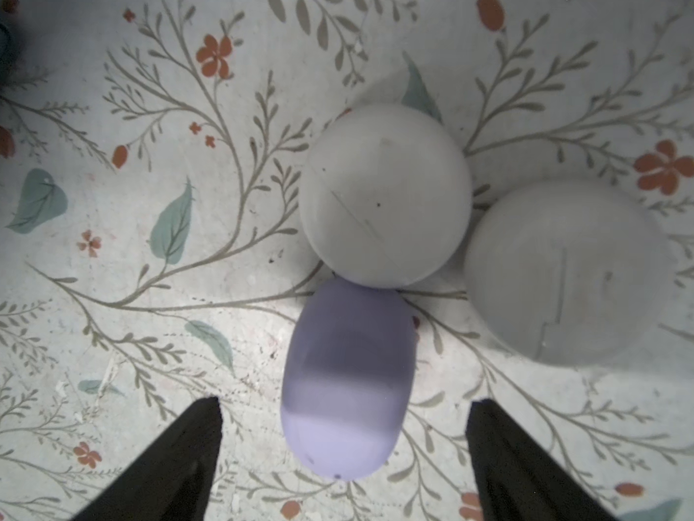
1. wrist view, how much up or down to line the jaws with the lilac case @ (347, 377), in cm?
1.0 centimetres up
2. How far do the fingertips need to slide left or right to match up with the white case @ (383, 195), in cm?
0.9 centimetres to the right
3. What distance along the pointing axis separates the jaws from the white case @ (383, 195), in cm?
1.9 centimetres
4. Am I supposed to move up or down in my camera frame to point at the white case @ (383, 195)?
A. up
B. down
A.
